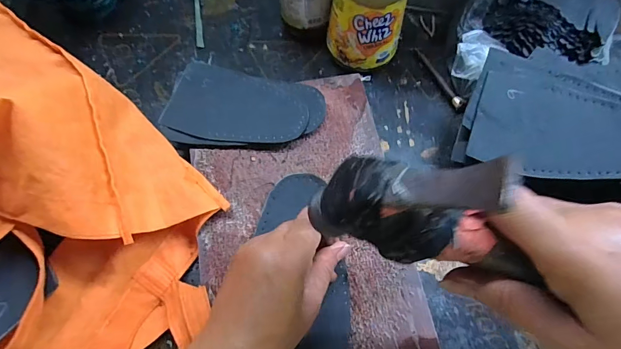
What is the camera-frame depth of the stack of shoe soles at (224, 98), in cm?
37.6
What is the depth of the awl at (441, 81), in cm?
42.8
